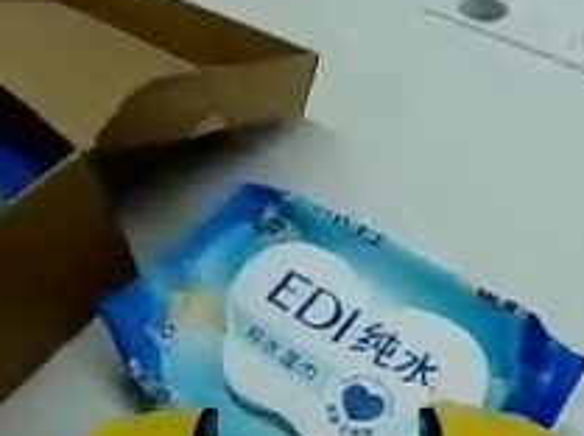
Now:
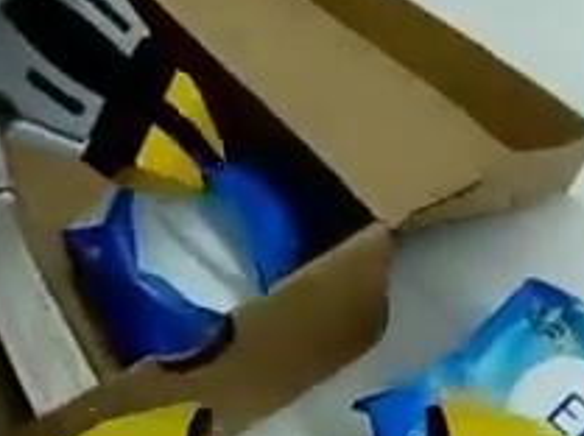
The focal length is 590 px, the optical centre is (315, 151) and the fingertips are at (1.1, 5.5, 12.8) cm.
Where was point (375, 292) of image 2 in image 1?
[102, 218]
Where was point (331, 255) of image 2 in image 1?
[38, 185]
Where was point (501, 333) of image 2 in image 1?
[221, 235]
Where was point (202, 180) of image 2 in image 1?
out of view
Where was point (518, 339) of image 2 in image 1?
[241, 239]
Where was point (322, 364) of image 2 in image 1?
[80, 292]
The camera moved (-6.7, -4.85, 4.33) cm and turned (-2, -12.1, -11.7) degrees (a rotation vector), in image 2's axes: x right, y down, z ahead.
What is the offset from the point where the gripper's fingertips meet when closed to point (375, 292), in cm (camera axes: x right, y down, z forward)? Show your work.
In image 1: (102, 218)
Lens distortion: too large to triangulate
Depth ~ 22.0 cm
Right of the camera ~ 2.3 cm
Down from the camera ~ 5.4 cm
From the fingertips = (right, down, depth) - fingertips = (2.3, 5.4, 22.0) - (1.1, 5.5, 12.8) = (1.2, -0.1, 9.2) cm
If I closed now, would that point be between the fingertips? no
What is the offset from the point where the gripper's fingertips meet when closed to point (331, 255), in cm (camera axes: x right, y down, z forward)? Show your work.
In image 1: (38, 185)
Lens distortion: too large to triangulate
Depth ~ 19.1 cm
Right of the camera = (x - centre x) * depth / focal length = (331 - 315) * 19.1 / 590 = 0.5 cm
Down from the camera = (y - centre y) * depth / focal length = (255 - 151) * 19.1 / 590 = 3.4 cm
From the fingertips = (right, down, depth) - fingertips = (0.5, 3.4, 19.1) - (1.1, 5.5, 12.8) = (-0.6, -2.1, 6.3) cm
If I closed now, would that point be between the fingertips? no
